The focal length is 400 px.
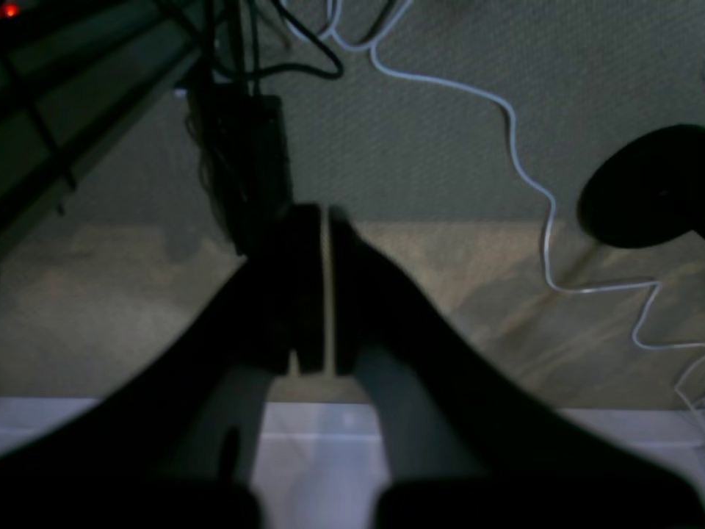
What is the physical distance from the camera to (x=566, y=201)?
0.71m

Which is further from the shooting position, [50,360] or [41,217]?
[50,360]

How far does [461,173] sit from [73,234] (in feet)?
2.31

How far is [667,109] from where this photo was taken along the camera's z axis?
2.055ft

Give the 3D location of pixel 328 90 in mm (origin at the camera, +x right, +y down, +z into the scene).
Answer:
(-35, -248, 572)

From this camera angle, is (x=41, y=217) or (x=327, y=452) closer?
(x=41, y=217)

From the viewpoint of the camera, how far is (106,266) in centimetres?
76.7

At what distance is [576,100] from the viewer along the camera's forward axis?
60.6 cm

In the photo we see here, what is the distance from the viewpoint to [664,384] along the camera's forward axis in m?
1.07

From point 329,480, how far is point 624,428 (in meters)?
0.78

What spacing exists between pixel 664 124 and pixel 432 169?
0.35 meters

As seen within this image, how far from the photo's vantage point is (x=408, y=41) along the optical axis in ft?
1.77

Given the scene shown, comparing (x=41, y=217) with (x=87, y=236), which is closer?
(x=41, y=217)

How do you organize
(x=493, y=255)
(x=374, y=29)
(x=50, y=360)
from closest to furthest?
(x=374, y=29) < (x=493, y=255) < (x=50, y=360)

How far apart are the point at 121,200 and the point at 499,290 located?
73.7 cm

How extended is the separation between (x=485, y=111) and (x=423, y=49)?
13.2 centimetres

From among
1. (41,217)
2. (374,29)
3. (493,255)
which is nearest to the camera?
(41,217)

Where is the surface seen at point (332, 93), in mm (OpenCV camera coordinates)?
(-30, -244, 575)

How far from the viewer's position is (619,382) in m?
1.05

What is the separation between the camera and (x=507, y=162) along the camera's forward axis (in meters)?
0.66

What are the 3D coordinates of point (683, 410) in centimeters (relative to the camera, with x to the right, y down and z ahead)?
(90.1, 39.9, 115.8)

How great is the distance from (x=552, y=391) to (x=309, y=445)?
63.2 centimetres

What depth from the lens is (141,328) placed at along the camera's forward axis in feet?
2.90
